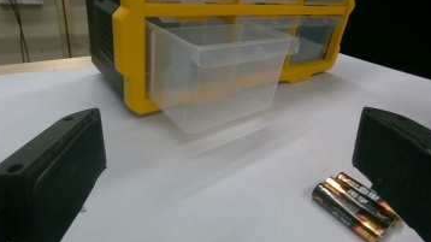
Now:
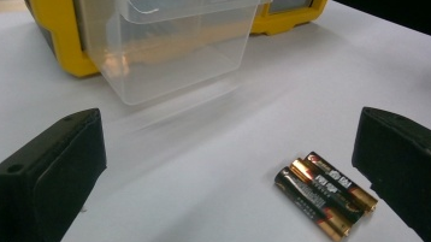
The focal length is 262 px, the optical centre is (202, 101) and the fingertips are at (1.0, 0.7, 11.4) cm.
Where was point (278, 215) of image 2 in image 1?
[318, 222]
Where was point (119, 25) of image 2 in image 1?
[188, 70]
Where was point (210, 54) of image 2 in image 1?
[244, 97]
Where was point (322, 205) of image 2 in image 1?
[356, 212]
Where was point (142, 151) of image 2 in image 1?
[197, 172]
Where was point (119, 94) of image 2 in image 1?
[179, 125]
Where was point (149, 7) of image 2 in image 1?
[214, 57]
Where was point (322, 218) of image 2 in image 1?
[357, 223]
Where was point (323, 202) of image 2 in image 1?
[356, 210]
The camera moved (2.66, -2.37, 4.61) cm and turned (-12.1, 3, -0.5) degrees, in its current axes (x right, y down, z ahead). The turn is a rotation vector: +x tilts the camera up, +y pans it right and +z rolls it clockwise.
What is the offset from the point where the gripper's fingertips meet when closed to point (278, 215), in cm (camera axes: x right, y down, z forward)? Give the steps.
In image 1: (318, 222)
Lens distortion: small
Without the rotation = (318, 222) rotated by (12.1, -3, 0.5) degrees = (294, 159)
Parallax in y = 159 - 215 = -56 px
Pixels from centre = 159 - 101 = 58 px
Depth = (focal length * move down - pixels from centre * move ahead) / parallax = (262 * (-2.37) - 58 * 4.61) / (-56) = (-620.94 - 267.38) / (-56) = -888.32 / (-56) = 15.9 cm
Right of the camera = (x - centre x) * depth / focal length = (278 - 202) * 15.9 / 262 = 4.6 cm
Down from the camera = (y - centre y) * depth / focal length = (215 - 101) * 15.9 / 262 = 6.9 cm
Offset = (right, down, depth) - fingertips = (4.6, 6.9, 15.9) - (1.0, 0.7, 11.4) = (3.6, 6.2, 4.5) cm
Is that point where the fingertips would close? no
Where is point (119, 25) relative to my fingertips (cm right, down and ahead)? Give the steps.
In image 1: (188, 70)
Lens distortion: small
Without the rotation = (188, 70) rotated by (12.1, -3, 0.5) degrees = (174, 11)
Parallax in x = 174 - 119 = 55 px
Pixels from centre = 174 - 202 = -28 px
Depth = (focal length * move right - pixels from centre * move ahead) / parallax = (262 * 2.66 - (-28) * 4.61) / 55 = (696.92 - (-129.08)) / 55 = 826 / 55 = 15.0 cm
Right of the camera = (x - centre x) * depth / focal length = (119 - 202) * 15.0 / 262 = -4.8 cm
Down from the camera = (y - centre y) * depth / focal length = (25 - 101) * 15.0 / 262 = -4.4 cm
Offset = (right, down, depth) - fingertips = (-4.8, -4.4, 15.0) - (1.0, 0.7, 11.4) = (-5.8, -5.1, 3.6) cm
Is that point where the fingertips would close? no
